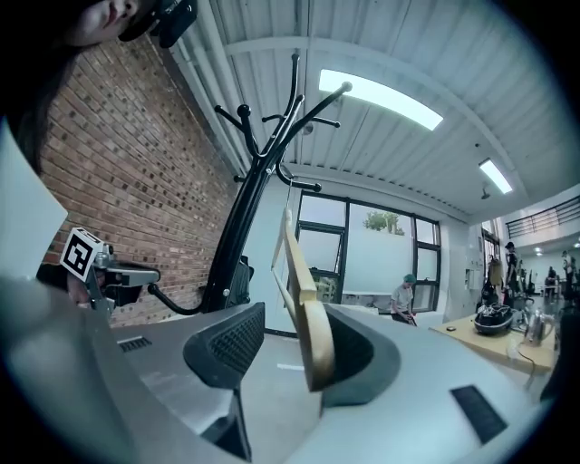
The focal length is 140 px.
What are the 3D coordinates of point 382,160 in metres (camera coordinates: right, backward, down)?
(1.473, -1.787, -1.176)

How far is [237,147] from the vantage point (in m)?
1.58

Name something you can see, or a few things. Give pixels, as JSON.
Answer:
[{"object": "hanger", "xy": [304, 300]}]

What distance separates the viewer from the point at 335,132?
5.014 ft

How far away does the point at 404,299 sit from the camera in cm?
190.8

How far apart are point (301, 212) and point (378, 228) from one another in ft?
5.19

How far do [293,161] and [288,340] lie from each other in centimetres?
299.2

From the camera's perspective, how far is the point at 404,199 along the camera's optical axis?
2284 mm

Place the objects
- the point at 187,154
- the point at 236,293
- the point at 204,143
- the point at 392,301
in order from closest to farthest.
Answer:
1. the point at 187,154
2. the point at 204,143
3. the point at 236,293
4. the point at 392,301

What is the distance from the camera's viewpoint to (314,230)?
8.262 feet

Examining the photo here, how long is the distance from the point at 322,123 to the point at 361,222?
6.081ft

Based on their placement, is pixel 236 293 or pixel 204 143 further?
pixel 236 293

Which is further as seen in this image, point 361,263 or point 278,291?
point 361,263

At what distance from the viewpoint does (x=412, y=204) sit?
2.31m

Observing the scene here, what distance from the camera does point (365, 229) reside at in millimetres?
2466

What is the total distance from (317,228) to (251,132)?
236.3cm

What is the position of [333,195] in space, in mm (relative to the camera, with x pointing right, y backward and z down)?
(858, -2576, -775)

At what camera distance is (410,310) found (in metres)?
1.82
